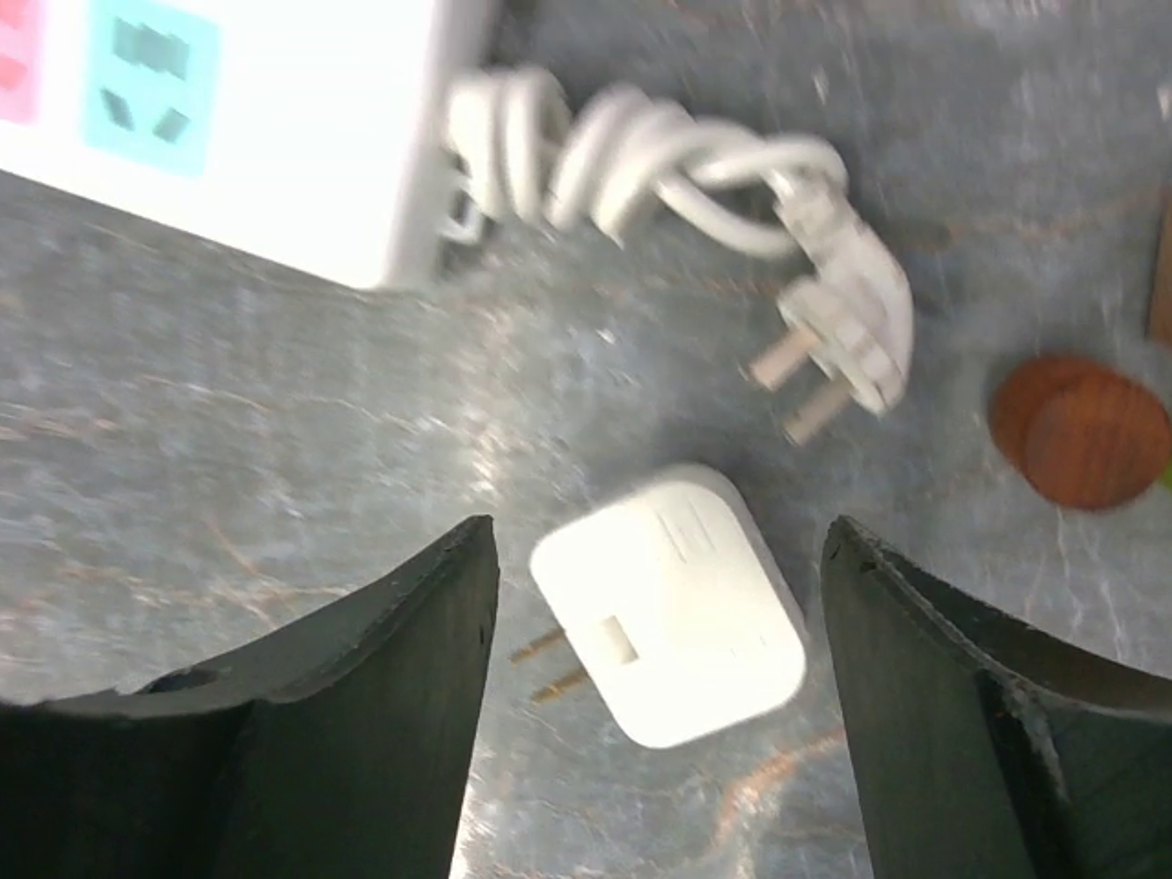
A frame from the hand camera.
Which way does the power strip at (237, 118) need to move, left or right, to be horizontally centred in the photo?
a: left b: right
b
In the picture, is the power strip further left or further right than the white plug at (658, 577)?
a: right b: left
b
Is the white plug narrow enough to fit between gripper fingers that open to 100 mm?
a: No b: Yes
b
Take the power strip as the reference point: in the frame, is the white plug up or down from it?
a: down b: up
a
